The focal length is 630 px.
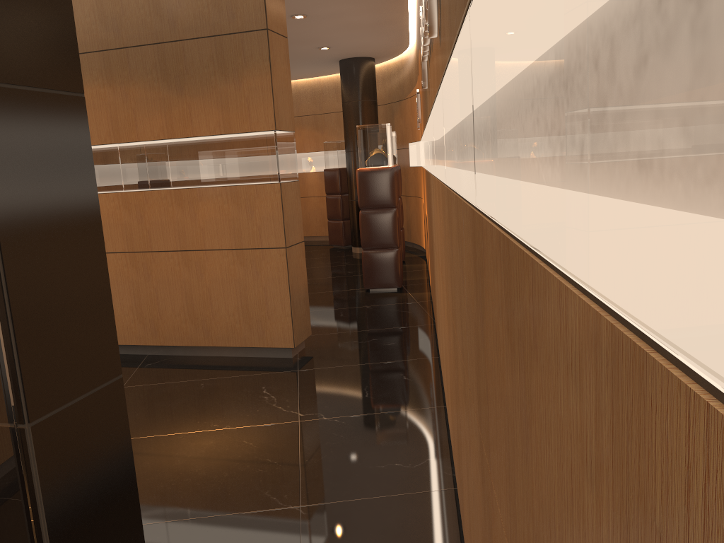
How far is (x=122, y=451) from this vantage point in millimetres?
2020

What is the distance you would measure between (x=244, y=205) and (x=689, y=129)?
16.0 ft

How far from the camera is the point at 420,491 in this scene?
299cm

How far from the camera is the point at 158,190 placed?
5.21m

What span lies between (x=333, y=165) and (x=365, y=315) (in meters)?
5.81

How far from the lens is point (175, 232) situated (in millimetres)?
5241

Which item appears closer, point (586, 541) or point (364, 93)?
point (586, 541)

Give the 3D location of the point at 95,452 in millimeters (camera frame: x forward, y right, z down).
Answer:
(1895, -807, 546)

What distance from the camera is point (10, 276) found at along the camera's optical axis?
160 centimetres

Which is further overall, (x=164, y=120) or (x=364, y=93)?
(x=364, y=93)

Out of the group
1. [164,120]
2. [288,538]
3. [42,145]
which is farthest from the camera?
[164,120]

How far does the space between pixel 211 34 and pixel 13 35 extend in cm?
345

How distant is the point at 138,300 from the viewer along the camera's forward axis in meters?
5.46

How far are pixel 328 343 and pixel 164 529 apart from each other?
2861 mm

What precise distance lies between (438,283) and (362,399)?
0.93 m

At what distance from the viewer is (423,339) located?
5.53 metres

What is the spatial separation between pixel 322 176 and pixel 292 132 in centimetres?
785

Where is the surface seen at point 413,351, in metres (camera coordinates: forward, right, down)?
(5.20, 0.43, 0.66)

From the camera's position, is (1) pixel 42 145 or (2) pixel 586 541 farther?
(1) pixel 42 145

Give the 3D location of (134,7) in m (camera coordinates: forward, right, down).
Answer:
(4.97, -1.80, -2.09)

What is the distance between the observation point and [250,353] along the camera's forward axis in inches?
210

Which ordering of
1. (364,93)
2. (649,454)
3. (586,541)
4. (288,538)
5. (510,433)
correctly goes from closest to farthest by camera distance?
1. (649,454)
2. (586,541)
3. (510,433)
4. (288,538)
5. (364,93)

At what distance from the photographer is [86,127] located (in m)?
1.88
